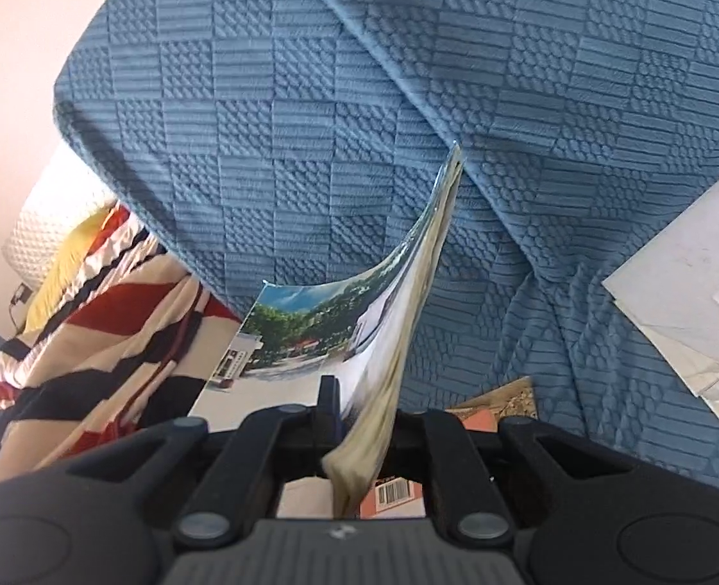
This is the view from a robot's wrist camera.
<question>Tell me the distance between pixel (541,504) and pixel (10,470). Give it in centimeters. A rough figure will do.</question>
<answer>73</answer>
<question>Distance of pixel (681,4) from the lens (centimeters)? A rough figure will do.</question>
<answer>27</answer>
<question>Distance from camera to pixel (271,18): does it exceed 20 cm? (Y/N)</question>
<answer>Y.</answer>
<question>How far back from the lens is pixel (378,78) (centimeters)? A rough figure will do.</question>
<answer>37</answer>
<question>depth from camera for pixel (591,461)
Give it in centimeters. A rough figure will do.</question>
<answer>7</answer>
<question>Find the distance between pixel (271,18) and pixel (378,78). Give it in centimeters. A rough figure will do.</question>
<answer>10</answer>
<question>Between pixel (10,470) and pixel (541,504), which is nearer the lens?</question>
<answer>pixel (541,504)</answer>
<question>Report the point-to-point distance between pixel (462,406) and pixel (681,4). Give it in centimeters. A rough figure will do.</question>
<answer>42</answer>
